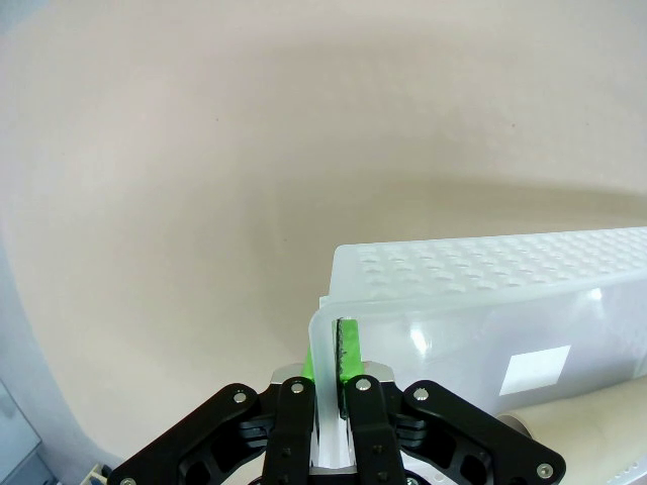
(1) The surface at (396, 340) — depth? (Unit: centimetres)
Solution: About 19cm
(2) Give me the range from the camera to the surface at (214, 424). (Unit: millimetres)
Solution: About 89mm
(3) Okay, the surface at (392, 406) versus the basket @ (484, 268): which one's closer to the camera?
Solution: The surface at (392, 406)
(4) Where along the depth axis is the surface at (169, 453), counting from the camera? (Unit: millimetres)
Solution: About 77mm
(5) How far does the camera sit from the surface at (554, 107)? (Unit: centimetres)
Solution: About 18cm
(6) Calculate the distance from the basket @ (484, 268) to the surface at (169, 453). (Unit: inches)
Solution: About 5in
